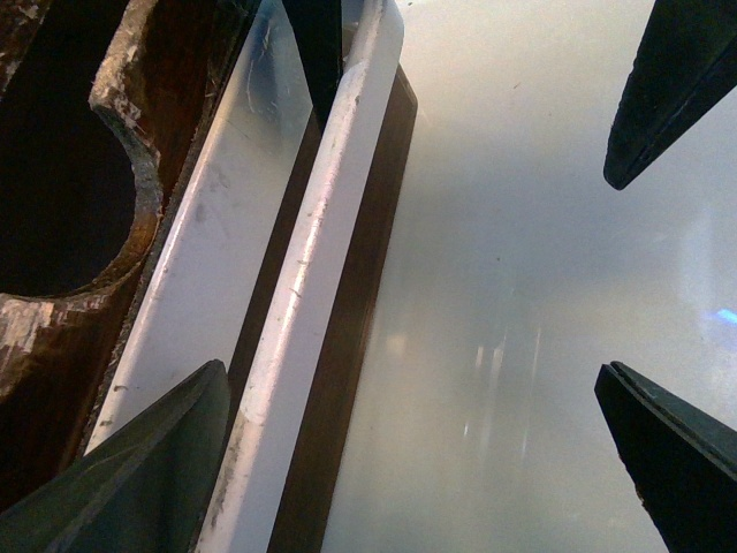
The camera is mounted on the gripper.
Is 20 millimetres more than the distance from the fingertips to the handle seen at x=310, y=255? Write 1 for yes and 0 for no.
0
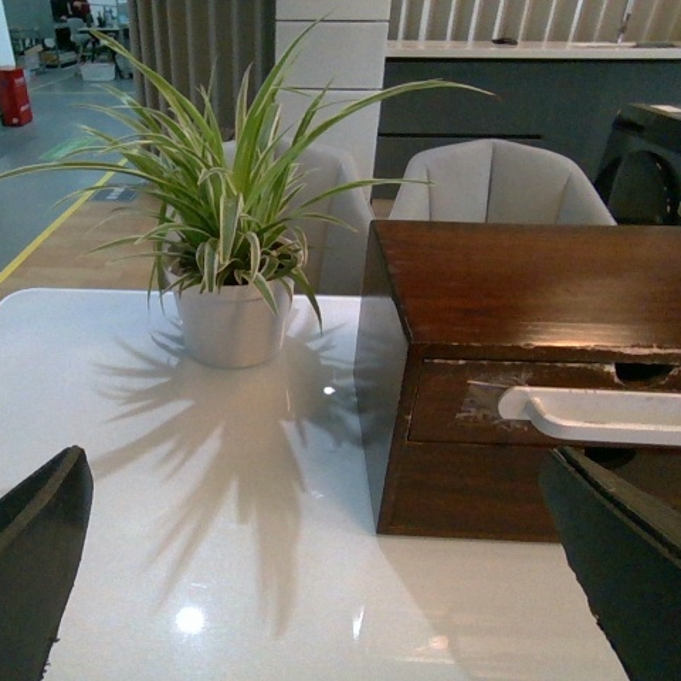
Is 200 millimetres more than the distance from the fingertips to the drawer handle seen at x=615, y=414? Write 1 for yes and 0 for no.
0
